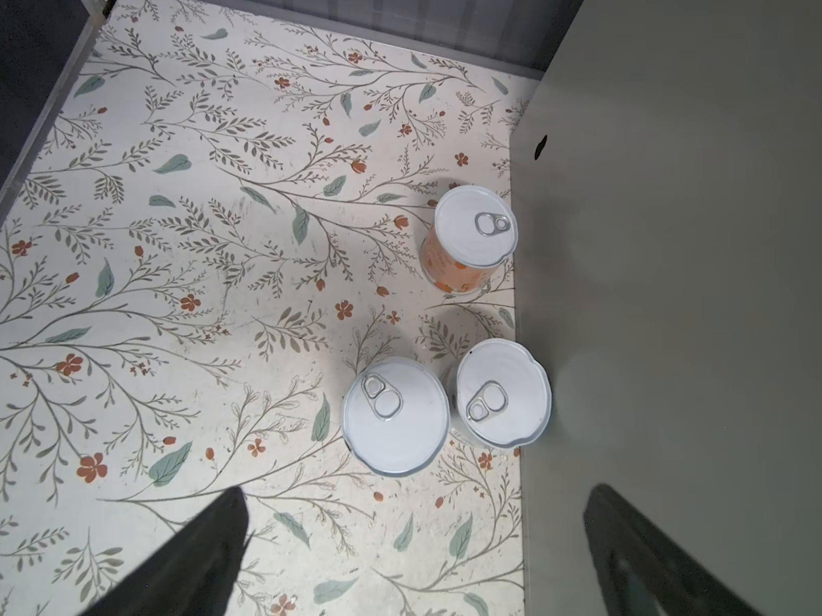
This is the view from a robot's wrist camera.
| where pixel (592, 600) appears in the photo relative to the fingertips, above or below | below |
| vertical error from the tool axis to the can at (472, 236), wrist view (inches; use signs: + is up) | 0.3 |
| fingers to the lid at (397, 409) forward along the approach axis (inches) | 4.9 |
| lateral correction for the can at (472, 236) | right |
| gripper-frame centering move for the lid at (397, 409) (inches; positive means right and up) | [-0.4, -3.1] |
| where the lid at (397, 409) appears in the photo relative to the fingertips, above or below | above |
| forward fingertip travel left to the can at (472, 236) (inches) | 8.9 |
